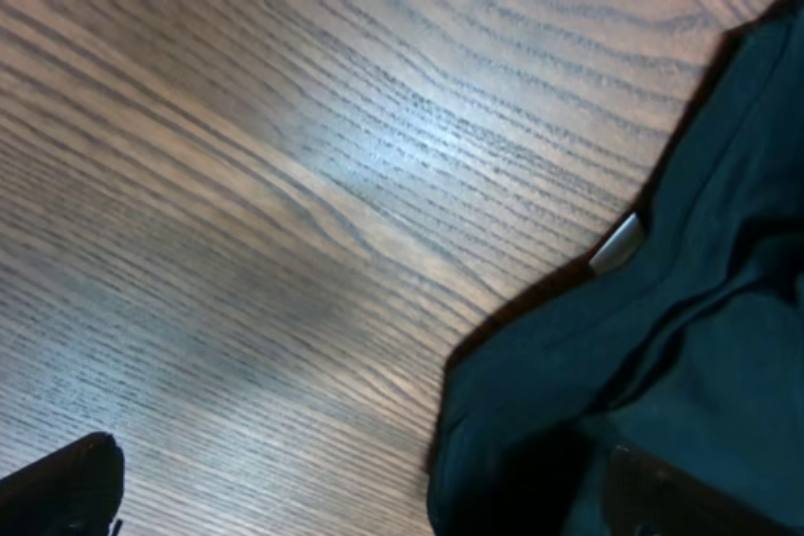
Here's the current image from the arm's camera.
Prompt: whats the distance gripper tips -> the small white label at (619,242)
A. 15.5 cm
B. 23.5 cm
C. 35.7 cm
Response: A.

